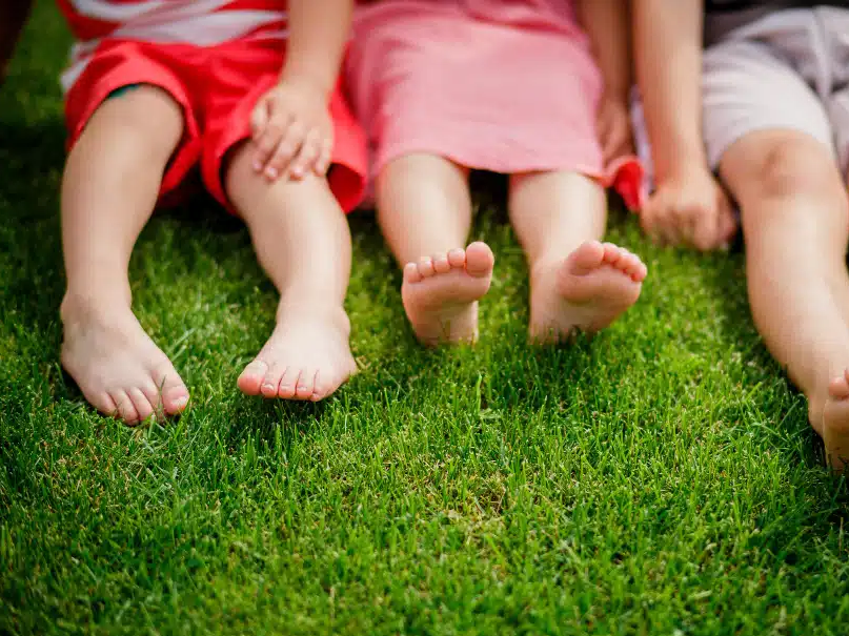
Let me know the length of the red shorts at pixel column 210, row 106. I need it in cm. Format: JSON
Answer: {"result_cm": 32.0}
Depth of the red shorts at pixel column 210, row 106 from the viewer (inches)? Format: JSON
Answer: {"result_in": 55.4}
